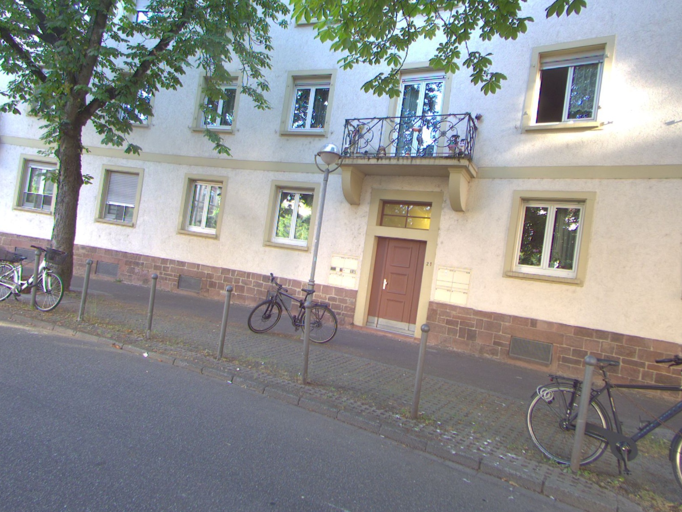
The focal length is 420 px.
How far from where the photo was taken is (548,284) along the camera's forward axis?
28.0ft

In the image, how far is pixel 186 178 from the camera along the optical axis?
12774 millimetres

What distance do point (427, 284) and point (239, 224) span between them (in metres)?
5.66

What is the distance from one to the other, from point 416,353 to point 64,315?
667cm

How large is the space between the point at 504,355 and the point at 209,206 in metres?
9.07

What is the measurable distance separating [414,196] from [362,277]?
2278mm

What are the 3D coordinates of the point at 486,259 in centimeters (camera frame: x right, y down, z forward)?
(317, 8, 920)

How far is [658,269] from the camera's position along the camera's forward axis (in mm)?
7594

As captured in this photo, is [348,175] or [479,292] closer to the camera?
[479,292]

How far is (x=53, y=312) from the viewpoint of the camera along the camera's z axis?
302 inches

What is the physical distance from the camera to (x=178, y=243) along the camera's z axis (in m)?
12.7

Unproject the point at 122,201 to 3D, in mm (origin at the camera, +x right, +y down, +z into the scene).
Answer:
(-6964, -1672, 13400)

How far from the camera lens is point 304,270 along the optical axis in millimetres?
11214

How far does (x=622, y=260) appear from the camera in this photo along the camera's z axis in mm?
7931

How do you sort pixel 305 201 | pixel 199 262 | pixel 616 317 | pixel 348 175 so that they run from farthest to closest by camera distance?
pixel 305 201
pixel 199 262
pixel 348 175
pixel 616 317

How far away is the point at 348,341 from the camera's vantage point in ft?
28.5

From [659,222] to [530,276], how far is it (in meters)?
2.34

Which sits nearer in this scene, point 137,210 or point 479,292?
point 479,292

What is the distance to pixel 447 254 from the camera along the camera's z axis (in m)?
9.65

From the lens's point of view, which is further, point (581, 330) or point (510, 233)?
point (510, 233)

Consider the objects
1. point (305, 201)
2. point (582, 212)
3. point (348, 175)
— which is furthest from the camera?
point (305, 201)

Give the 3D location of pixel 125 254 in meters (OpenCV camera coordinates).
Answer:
(-6.69, -0.06, 13.02)

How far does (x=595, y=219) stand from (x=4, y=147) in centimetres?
1730
